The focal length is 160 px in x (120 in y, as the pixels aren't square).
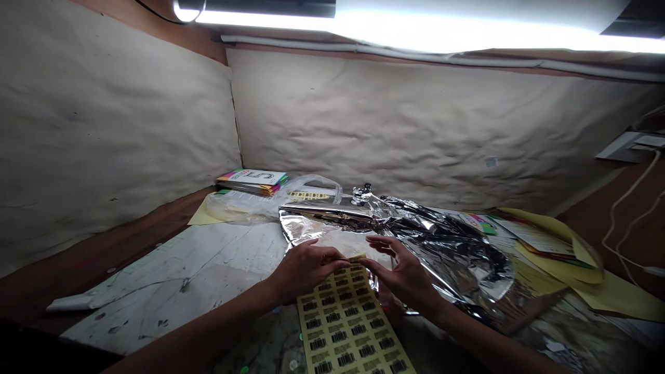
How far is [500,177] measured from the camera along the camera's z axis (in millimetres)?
537

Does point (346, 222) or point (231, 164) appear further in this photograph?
point (231, 164)

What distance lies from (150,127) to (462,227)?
32.32 inches

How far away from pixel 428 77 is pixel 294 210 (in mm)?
564

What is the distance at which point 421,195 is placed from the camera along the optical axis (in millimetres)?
628

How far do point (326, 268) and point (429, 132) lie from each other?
54.5 cm

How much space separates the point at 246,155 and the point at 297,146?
0.232 metres

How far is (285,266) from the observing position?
25.4cm

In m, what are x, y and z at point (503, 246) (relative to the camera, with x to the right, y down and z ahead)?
(0.532, 0.238, 0.484)

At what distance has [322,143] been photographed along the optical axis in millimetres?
564

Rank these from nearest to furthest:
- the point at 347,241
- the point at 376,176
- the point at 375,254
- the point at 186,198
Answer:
1. the point at 375,254
2. the point at 347,241
3. the point at 186,198
4. the point at 376,176

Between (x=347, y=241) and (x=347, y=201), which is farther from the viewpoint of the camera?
(x=347, y=201)

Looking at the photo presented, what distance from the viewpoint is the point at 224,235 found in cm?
40.6

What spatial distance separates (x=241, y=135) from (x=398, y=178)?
616 millimetres

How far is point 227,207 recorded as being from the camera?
49.5cm

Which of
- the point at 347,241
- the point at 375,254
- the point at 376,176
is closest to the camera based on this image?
the point at 375,254

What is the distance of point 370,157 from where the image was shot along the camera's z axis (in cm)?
56.9

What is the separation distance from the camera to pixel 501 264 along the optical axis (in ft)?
1.227

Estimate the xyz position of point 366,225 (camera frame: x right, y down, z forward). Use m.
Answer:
(0.127, 0.155, 0.497)

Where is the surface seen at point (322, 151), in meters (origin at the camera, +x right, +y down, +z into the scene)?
(-0.009, -0.167, 0.582)

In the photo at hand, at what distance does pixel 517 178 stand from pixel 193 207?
3.416ft

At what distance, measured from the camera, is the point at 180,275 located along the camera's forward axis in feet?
0.993
